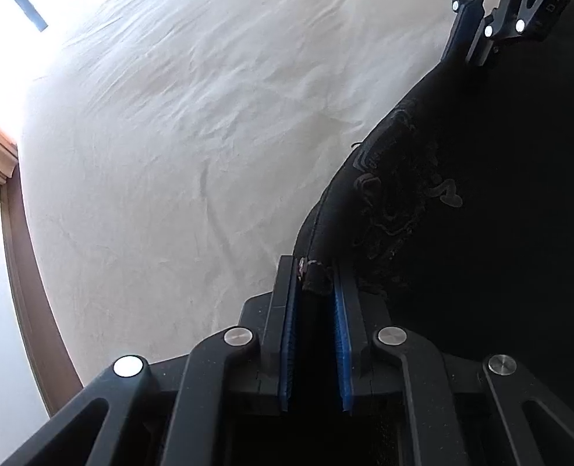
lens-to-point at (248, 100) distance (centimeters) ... 27.5
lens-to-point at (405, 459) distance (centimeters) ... 5.0
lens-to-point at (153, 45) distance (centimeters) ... 40.0
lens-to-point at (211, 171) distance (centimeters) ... 25.4
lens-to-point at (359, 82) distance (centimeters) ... 23.9
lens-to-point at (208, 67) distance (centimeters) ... 32.1
